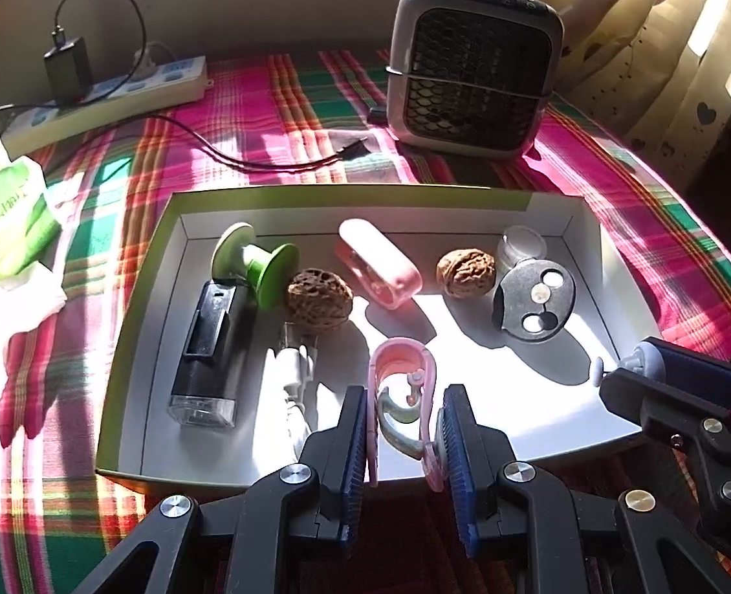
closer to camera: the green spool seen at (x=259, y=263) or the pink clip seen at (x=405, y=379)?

The pink clip is closer to the camera.

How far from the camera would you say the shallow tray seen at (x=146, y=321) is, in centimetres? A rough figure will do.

Estimated at 16 centimetres.

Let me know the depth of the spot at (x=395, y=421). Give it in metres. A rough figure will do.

That's 0.13 metres.

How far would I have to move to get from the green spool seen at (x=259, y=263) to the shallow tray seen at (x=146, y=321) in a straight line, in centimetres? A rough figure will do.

Approximately 6 centimetres.

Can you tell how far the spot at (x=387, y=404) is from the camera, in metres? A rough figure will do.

0.12 metres from the camera.

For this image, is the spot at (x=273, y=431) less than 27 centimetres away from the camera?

Yes.

